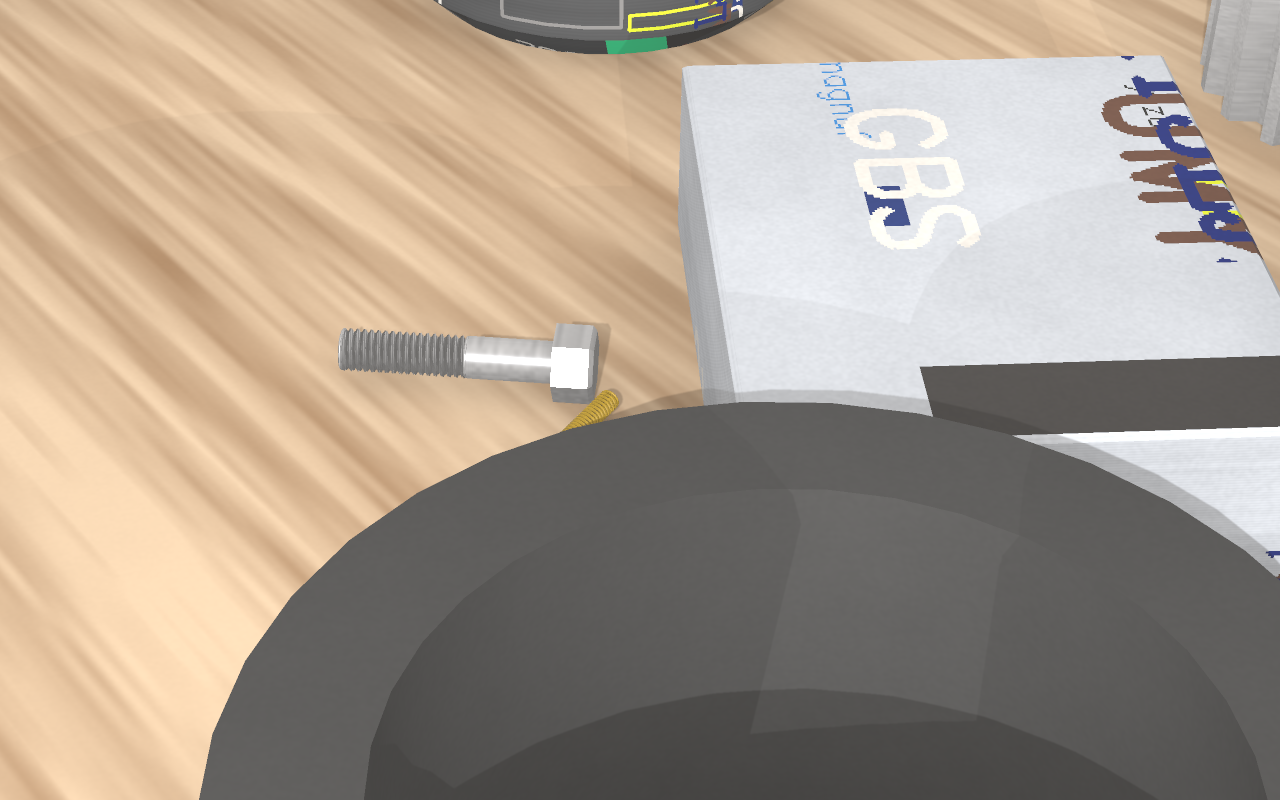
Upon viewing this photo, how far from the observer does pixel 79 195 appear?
1.145 feet

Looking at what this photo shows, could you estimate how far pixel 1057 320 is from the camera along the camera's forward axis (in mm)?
278

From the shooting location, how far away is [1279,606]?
0.21 meters

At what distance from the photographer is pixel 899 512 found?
0.22m

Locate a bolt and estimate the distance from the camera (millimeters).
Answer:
[483,358], 307 millimeters

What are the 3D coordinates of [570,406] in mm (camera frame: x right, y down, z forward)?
(-9, 1, 310)

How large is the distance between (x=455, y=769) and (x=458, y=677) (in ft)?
0.04

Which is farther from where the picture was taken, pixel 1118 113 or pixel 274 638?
pixel 1118 113

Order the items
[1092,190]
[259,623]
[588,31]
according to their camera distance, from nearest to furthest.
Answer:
[259,623] → [1092,190] → [588,31]

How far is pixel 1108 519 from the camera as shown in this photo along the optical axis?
219mm

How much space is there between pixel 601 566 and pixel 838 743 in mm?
39

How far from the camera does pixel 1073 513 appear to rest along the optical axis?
0.722ft

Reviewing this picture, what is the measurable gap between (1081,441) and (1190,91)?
0.14m

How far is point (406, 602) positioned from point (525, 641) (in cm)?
1.7

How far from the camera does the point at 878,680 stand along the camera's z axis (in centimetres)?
23.7

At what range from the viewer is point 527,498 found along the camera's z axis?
0.22m

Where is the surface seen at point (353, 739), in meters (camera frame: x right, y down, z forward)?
(-0.025, 0.029, 0.195)

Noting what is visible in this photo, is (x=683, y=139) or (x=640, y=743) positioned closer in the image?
(x=640, y=743)
